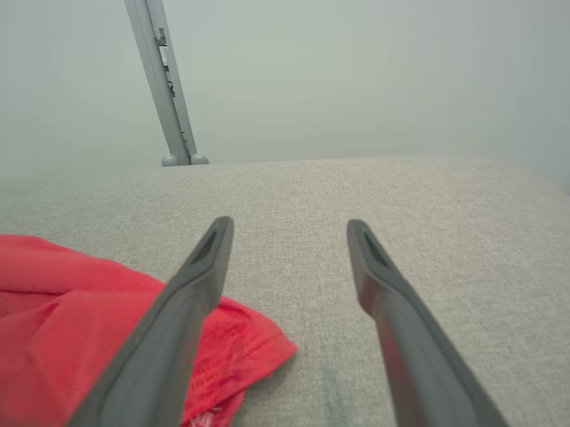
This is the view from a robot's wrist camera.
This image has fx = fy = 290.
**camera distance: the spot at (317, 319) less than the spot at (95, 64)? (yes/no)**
yes

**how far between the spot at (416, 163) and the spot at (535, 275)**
Straight-line distance, the spot at (416, 163) to the spot at (535, 275): 7.9 inches.

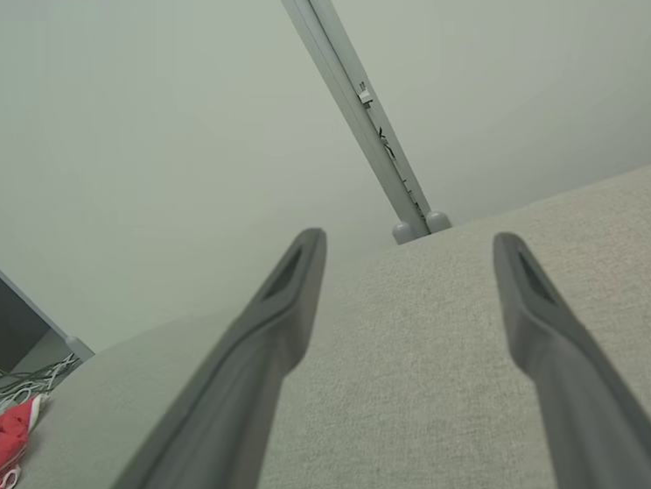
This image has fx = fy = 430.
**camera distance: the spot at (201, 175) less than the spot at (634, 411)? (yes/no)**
no

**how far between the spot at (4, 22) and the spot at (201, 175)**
Straight-line distance, the spot at (4, 22) to the spot at (201, 175): 15.6 inches.

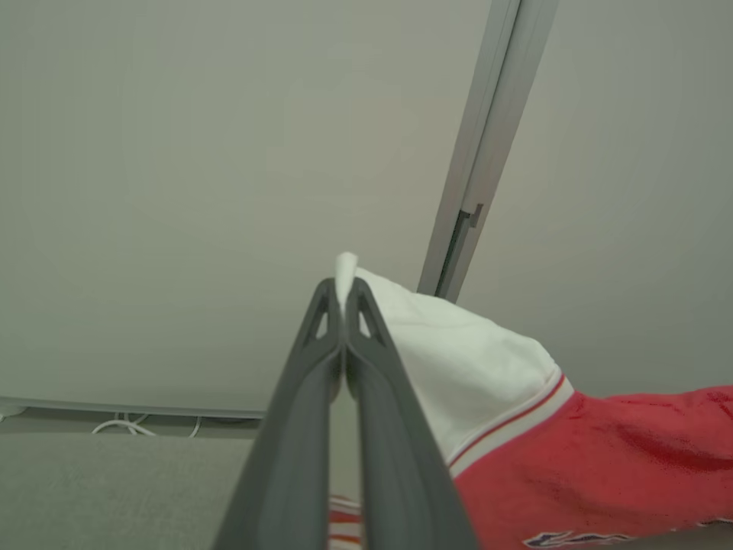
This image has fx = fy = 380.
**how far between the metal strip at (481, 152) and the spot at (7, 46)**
Straight-line distance, the metal strip at (481, 152) to the spot at (7, 46): 21.9 inches.

